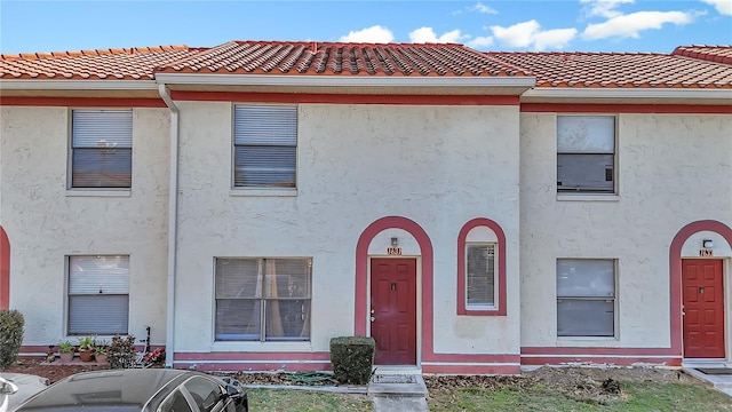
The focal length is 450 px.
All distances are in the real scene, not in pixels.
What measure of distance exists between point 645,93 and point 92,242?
454 inches

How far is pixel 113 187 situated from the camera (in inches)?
370

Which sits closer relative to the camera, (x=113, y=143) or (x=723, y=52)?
(x=113, y=143)

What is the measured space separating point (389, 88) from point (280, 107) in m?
2.19

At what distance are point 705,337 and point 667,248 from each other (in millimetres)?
2074

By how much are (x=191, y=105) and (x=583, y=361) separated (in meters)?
9.34

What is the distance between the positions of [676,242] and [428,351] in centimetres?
567

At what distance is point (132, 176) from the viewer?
9305mm

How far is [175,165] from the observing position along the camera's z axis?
8.65 meters

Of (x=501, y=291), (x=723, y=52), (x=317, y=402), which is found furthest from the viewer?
(x=723, y=52)

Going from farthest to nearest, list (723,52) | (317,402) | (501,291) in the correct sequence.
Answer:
(723,52) → (501,291) → (317,402)

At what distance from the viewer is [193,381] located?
5.00m

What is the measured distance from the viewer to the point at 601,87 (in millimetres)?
9008

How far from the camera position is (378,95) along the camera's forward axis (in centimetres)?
889

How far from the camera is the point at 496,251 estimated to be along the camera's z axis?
8828 mm

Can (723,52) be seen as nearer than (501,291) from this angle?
No

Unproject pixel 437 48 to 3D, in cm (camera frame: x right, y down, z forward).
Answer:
(194, -428, 1232)

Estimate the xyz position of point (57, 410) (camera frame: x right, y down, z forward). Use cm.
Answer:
(-263, 174, 387)

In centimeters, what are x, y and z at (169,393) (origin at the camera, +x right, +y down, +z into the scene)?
(-191, 182, 440)

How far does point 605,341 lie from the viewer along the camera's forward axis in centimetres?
930

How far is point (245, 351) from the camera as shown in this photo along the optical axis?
28.5 ft

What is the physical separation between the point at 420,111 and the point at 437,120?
382 millimetres

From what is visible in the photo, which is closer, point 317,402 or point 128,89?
point 317,402
